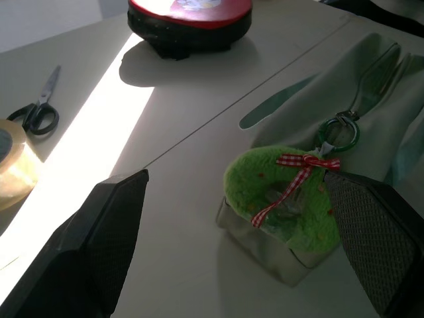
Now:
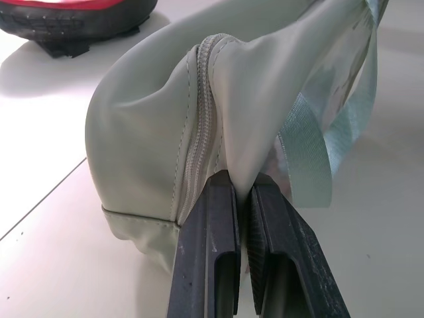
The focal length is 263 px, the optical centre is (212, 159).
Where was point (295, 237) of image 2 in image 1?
on the gripper
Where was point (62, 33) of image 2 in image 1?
[175, 41]
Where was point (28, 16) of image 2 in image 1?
[156, 26]
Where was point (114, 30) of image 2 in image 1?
[213, 46]
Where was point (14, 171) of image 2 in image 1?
[133, 139]
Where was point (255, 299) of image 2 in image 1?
on the gripper
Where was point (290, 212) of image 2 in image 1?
on the gripper
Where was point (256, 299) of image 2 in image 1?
on the gripper
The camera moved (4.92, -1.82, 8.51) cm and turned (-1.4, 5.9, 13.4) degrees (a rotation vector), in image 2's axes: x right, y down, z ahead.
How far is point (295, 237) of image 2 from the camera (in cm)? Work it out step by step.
Same point in image 1: it moves with the camera, so can't triangulate
Depth ≈ 6.5 cm
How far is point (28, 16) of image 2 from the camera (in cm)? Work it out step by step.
Same point in image 1: (156, 26)
Lens distortion: small
Without the rotation = (156, 26) rotated by (1.4, -5.9, -13.4) degrees = (94, 34)
Parallax in x = 94 − 28 = 66 px
Pixels from centre = 94 − 212 = -118 px
Depth = (focal length × move right − pixels from centre × move ahead) / parallax = (263 × 4.92 − (-118) × 8.51) / 66 = (1293.96 − (-1004.18)) / 66 = 2298.14 / 66 = 34.8 cm
